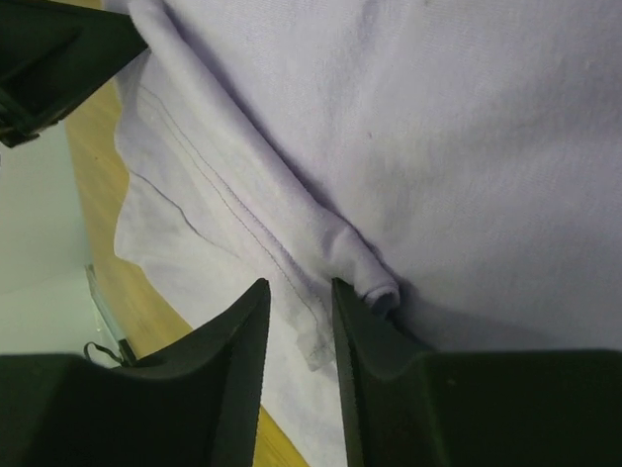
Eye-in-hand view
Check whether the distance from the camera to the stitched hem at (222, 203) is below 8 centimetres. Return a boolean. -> false
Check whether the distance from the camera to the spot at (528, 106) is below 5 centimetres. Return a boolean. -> false
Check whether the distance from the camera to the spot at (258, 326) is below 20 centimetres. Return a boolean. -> true
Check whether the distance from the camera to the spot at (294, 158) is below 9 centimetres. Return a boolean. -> false
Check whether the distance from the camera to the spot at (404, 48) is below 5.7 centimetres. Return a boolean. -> false
